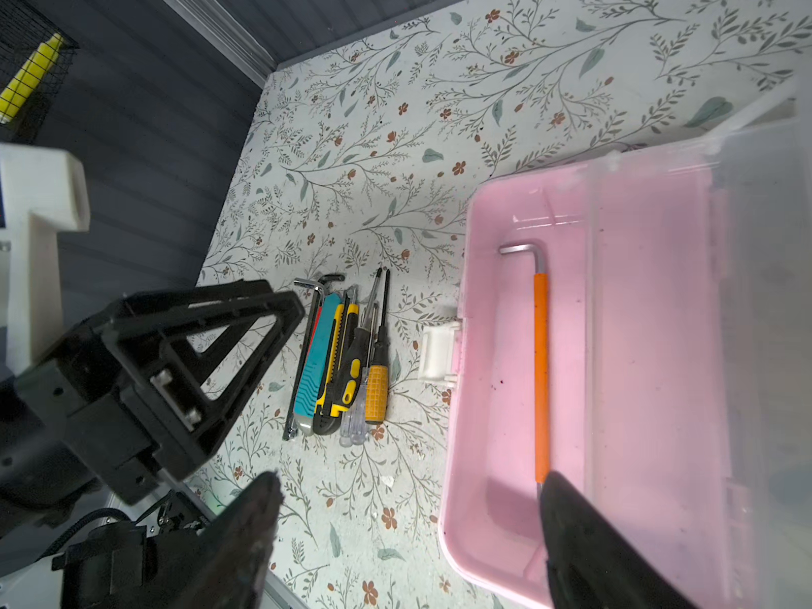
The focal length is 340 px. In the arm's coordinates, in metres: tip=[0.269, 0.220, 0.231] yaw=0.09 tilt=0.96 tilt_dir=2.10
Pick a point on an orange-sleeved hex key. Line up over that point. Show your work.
Orange-sleeved hex key: at (541, 369)
Going straight down, the gripper lands at: (550, 456)
Offset right in the image ≈ 0.002 m
Offset up in the image ≈ 0.061 m
Image right, in the arm's axes = (cos(yaw), sin(yaw)) = (cos(0.09), sin(0.09)) = (0.996, 0.090)
Image up, in the arm's axes = (-sin(yaw), cos(yaw)) = (-0.090, 0.996)
Move = offset right × image right + offset up × image up = 0.002 × (0.996, 0.090) + 0.061 × (-0.090, 0.996) = (-0.003, 0.061) m
New position = tip + move = (0.269, 0.220) + (-0.003, 0.061) = (0.266, 0.281) m
Length of the move = √((-0.003)² + 0.061²) = 0.061 m
Already lined up (within 0.02 m)? 0.061 ≥ 0.02, so no
